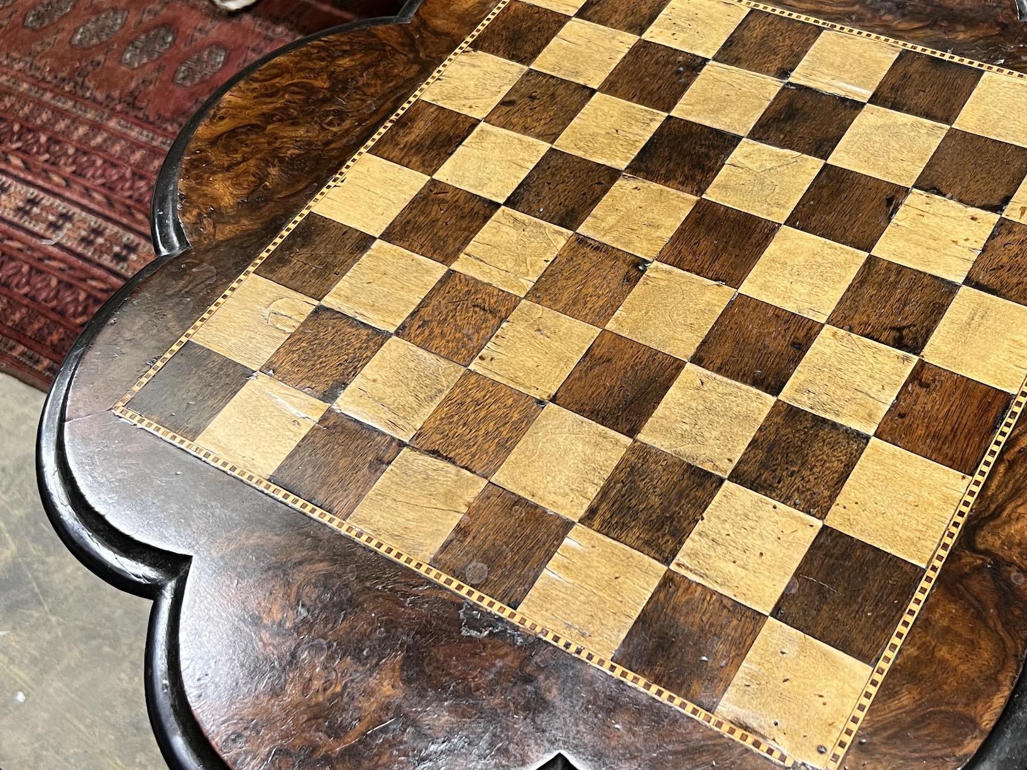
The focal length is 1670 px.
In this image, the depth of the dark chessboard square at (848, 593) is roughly 0.683 metres.
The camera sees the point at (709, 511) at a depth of 0.711 metres.
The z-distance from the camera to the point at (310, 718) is 0.679 metres.
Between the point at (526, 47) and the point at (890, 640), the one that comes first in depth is the point at (890, 640).
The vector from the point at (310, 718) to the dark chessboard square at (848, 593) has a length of 0.225 metres.
